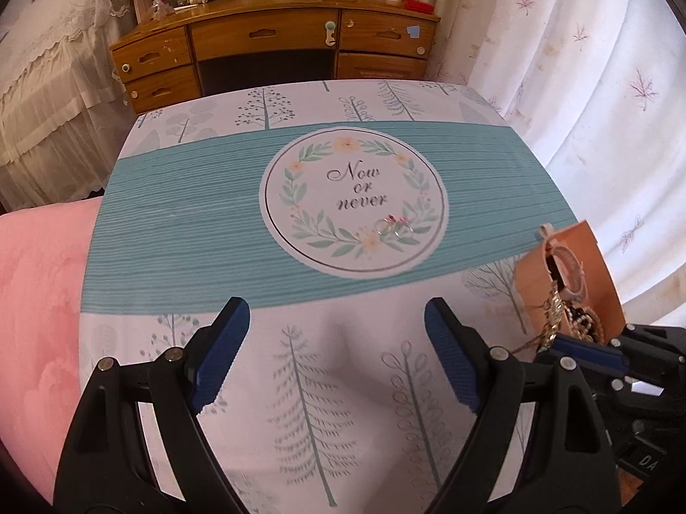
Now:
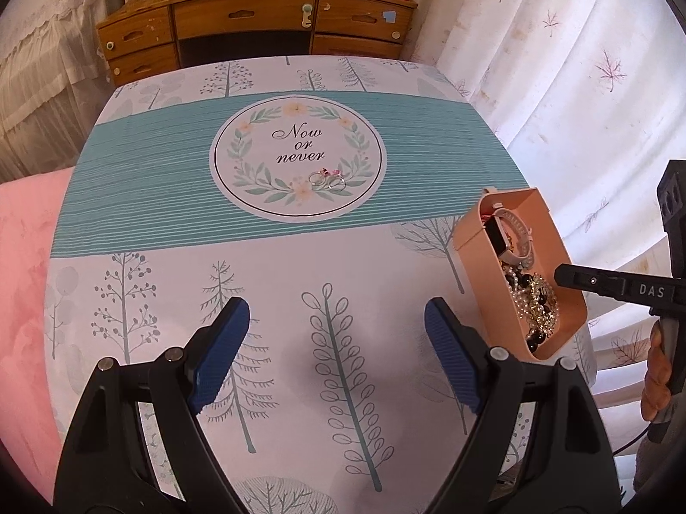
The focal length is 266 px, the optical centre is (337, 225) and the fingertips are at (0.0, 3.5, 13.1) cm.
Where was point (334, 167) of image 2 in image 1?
[399, 213]
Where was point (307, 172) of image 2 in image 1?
[372, 219]
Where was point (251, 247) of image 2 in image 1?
[323, 308]
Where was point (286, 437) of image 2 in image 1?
[367, 489]
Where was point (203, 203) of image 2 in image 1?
[260, 259]
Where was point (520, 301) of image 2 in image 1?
[572, 334]
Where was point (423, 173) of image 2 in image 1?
[481, 212]
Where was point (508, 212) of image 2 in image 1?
[562, 248]
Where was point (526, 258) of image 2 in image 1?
[578, 292]
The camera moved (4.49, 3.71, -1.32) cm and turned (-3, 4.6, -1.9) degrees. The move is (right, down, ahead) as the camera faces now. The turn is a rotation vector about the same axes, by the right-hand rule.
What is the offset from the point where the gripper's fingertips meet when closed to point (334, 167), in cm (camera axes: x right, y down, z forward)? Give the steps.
Match in image 1: (399, 213)
Lens distortion: small
Corrected for the turn = (399, 213) rotated by (3, -4.6, 1.9) degrees = (378, 201)
Disparity in x = 378 - 334 = 44 px
Pixels from centre = 378 - 337 = 41 px
Depth = (focal length * move right - pixels from centre * move ahead) / disparity = (266 * 4.49 - 41 * (-1.32)) / 44 = (1194.34 - (-54.12)) / 44 = 1248.46 / 44 = 28.4 cm
Right of the camera = (x - centre x) * depth / focal length = (334 - 337) * 28.4 / 266 = -0.3 cm
Down from the camera = (y - centre y) * depth / focal length = (167 - 225) * 28.4 / 266 = -6.2 cm
Offset = (right, down, depth) - fingertips = (-0.3, -6.2, 28.4) - (0.0, 3.5, 13.1) = (-0.3, -9.7, 15.3) cm
Between the fingers? no
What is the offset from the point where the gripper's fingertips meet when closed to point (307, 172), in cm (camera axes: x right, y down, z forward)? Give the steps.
Match in image 1: (372, 219)
Lens distortion: small
Corrected for the turn = (372, 219) rotated by (3, -4.6, 1.9) degrees = (351, 206)
Disparity in x = 351 - 307 = 44 px
Pixels from centre = 351 - 337 = 14 px
Depth = (focal length * move right - pixels from centre * move ahead) / disparity = (266 * 4.49 - 14 * (-1.32)) / 44 = (1194.34 - (-18.48)) / 44 = 1212.82 / 44 = 27.6 cm
Right of the camera ~ -3.2 cm
Down from the camera ~ -5.6 cm
Offset = (right, down, depth) - fingertips = (-3.2, -5.6, 27.6) - (0.0, 3.5, 13.1) = (-3.2, -9.1, 14.5) cm
Between the fingers? no
